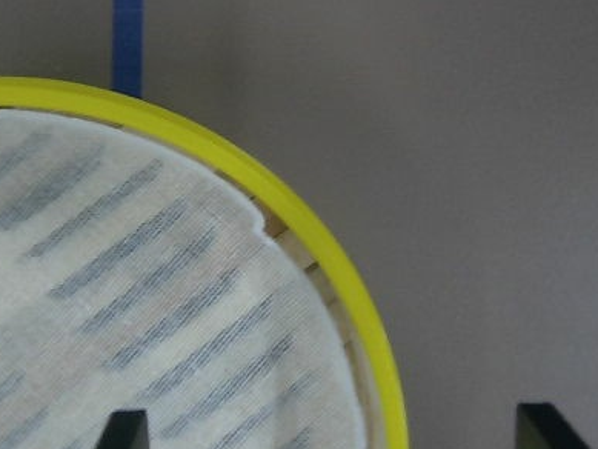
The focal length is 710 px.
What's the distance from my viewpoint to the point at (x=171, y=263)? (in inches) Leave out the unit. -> 8.7
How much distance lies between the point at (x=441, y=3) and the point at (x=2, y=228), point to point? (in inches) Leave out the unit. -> 6.4
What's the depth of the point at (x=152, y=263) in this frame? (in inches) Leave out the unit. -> 8.7
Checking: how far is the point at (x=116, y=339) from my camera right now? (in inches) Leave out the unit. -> 8.7
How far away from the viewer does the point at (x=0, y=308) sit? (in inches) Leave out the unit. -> 8.5
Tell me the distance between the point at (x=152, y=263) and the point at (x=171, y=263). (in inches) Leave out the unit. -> 0.2
